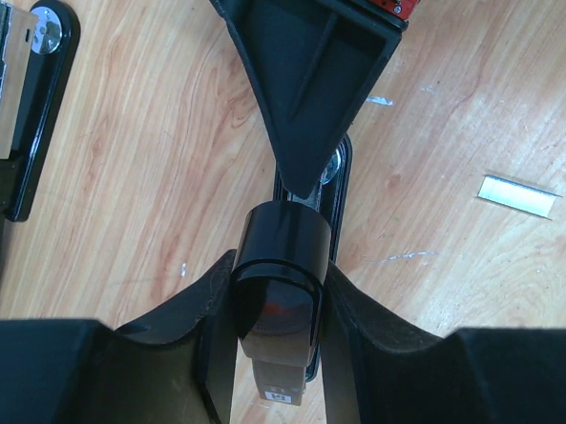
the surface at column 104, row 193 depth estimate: 25.3 centimetres
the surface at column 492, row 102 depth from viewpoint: 19.0 centimetres
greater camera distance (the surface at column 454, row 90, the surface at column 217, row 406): the surface at column 454, row 90
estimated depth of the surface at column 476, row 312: 20.5 centimetres
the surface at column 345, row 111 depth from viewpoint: 13.9 centimetres
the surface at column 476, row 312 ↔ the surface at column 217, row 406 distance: 16.8 centimetres
